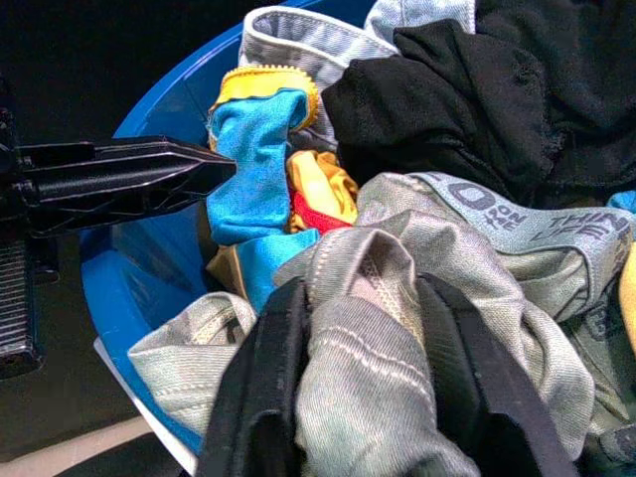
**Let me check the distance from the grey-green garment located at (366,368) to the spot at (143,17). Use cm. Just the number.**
29.9

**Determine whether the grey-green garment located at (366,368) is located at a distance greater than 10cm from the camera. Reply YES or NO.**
NO.

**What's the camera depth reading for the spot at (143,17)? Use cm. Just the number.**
27.7

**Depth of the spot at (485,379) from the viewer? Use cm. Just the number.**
7.0

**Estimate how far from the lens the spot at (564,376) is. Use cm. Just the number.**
10.4

